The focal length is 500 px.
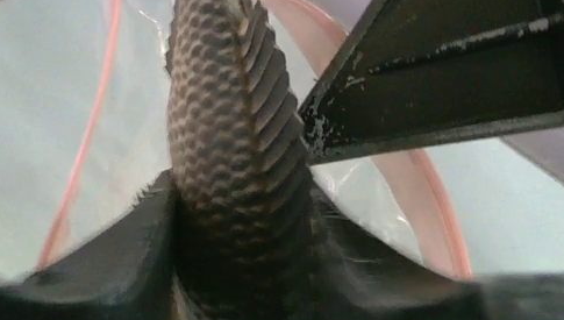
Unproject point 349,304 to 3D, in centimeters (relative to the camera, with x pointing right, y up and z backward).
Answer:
(1.0, -2.1, -7.7)

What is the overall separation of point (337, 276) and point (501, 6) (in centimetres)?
8.2

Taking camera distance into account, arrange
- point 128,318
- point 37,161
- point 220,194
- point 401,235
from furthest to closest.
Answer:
1. point 401,235
2. point 37,161
3. point 220,194
4. point 128,318

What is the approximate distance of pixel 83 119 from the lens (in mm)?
492

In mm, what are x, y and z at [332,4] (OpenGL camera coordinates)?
(77, 242, -769)

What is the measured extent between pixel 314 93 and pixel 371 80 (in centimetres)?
1.8

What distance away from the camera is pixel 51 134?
18.61 inches

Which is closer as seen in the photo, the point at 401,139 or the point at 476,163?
the point at 401,139

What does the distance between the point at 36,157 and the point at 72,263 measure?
1.372 feet

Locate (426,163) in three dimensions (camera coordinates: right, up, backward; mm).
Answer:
(156, -3, -557)

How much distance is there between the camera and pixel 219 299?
0.362 feet

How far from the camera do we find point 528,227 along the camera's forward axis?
53.1cm

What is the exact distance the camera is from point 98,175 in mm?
456

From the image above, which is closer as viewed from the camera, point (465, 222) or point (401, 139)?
point (401, 139)

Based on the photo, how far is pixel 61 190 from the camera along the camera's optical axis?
43.8cm

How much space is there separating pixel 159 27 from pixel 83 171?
0.23 m

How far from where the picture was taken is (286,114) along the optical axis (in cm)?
10.7

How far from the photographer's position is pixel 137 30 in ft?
1.95

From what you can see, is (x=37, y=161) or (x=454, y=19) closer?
(x=454, y=19)

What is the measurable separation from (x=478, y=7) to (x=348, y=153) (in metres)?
0.05

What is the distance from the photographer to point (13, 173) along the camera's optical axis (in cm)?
43.7

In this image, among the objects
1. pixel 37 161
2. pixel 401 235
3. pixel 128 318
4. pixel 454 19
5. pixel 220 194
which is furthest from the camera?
pixel 401 235

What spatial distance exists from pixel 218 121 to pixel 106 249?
34 mm
